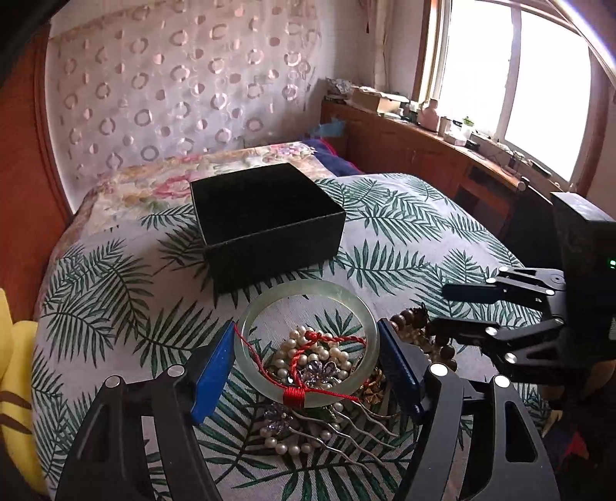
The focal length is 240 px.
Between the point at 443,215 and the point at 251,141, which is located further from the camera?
the point at 251,141

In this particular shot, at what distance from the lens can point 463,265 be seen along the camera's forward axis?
0.859 feet

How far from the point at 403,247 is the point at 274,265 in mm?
162

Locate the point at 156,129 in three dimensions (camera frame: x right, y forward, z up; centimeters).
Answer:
(-120.3, 137.9, 105.5)

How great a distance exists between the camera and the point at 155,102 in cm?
122.3

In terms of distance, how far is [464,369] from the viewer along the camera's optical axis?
0.163m

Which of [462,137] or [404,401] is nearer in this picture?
[404,401]

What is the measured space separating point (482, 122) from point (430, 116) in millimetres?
448

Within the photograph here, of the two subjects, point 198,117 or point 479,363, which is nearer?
point 479,363

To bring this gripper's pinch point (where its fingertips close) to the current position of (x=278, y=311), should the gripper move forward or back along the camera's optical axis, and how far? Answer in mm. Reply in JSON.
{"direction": "forward", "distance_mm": 67}

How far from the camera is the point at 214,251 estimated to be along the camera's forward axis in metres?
0.166

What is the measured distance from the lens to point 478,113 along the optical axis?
114.9 cm

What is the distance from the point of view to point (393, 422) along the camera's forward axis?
134mm

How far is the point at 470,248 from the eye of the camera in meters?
0.291

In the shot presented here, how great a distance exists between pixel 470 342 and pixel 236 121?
83.42 inches

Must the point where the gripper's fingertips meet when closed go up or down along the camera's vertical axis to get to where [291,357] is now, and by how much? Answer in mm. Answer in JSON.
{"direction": "down", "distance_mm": 32}

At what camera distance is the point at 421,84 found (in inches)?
52.89

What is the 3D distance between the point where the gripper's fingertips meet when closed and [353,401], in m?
0.070

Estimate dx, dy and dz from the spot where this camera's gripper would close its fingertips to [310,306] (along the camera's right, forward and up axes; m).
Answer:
(0.002, 0.073, -0.004)

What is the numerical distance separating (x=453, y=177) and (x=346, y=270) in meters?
1.277

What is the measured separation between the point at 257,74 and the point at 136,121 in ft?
3.425

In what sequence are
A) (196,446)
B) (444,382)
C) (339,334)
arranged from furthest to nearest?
(339,334) → (444,382) → (196,446)

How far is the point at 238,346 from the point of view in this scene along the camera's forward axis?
0.102m

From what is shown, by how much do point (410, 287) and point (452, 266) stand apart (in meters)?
0.084

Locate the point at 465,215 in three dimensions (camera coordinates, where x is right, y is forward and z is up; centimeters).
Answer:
(28.6, 35.6, 8.5)

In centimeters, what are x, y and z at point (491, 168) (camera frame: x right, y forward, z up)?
(96.1, 88.9, 49.1)

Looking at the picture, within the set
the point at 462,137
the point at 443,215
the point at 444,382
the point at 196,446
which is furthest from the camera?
the point at 462,137
